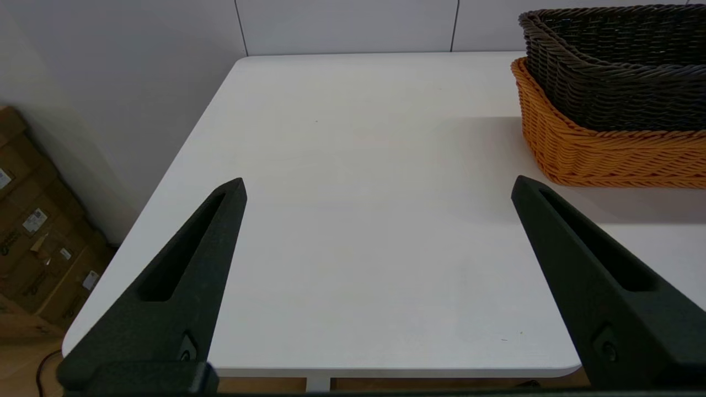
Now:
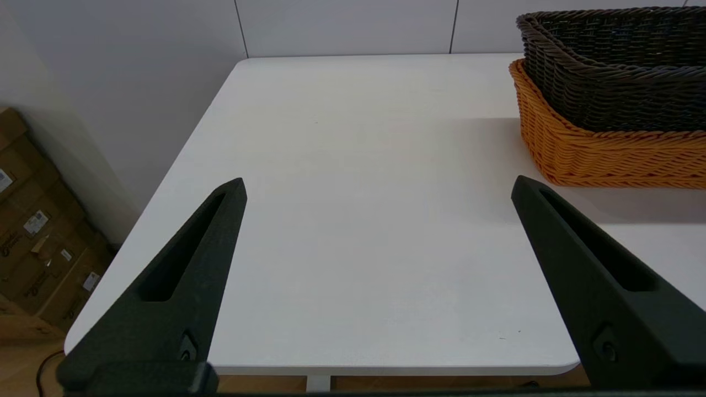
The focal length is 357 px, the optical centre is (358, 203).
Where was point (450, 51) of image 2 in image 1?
[451, 49]
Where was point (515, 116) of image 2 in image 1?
[517, 115]
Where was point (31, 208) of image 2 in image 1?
[30, 206]
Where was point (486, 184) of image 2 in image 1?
[488, 184]
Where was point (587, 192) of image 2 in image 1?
[589, 192]
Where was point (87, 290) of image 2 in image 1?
[86, 288]
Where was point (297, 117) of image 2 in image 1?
[297, 115]
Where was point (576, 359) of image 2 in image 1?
[577, 361]
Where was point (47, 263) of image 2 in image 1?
[47, 262]
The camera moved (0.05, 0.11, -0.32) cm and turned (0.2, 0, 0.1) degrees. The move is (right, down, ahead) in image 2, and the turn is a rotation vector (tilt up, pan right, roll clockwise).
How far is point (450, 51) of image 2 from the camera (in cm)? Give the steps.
In image 1: (451, 49)
Lens distortion: small
Corrected for the turn = (451, 49) rotated by (-0.2, 0, -0.1) degrees = (451, 50)
Shift in x = 451 - 450 = 1 px, too small to triangulate
Depth by eye ≈ 68.7 cm
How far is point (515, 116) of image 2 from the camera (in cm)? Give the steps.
In image 1: (517, 115)
Lens distortion: small
Corrected for the turn = (517, 115) rotated by (-0.2, 0, -0.1) degrees = (517, 116)
Shift in x = 517 - 515 = 2 px, too small to triangulate
Depth by eye ≈ 53.0 cm
